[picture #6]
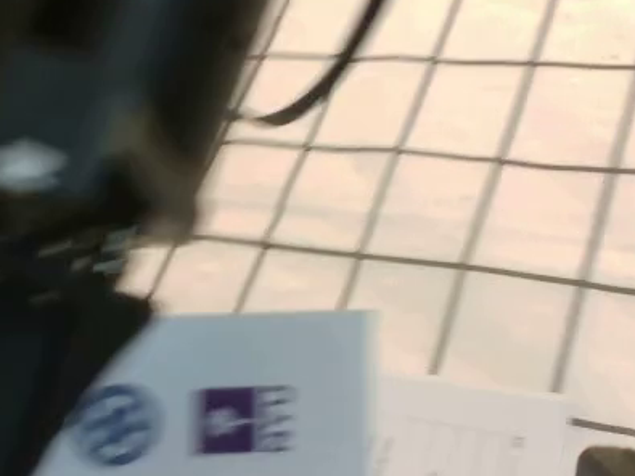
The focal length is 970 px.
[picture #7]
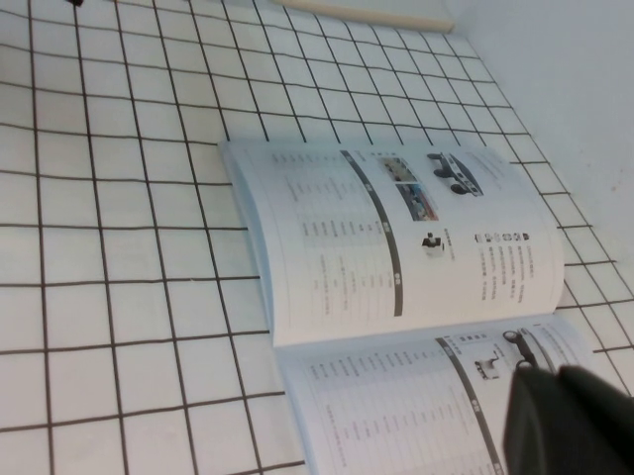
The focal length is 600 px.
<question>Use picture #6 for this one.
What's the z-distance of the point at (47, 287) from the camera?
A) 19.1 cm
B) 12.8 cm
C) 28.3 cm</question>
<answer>A) 19.1 cm</answer>
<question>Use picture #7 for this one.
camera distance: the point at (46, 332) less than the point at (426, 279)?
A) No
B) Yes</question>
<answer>B) Yes</answer>
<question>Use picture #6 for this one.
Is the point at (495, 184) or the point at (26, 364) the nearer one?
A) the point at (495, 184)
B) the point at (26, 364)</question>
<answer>B) the point at (26, 364)</answer>
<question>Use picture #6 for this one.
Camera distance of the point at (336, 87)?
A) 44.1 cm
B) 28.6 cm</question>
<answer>A) 44.1 cm</answer>
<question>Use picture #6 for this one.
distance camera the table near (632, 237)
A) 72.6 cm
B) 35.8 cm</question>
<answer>B) 35.8 cm</answer>
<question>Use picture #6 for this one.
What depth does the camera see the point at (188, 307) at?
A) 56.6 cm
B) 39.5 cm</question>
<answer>B) 39.5 cm</answer>
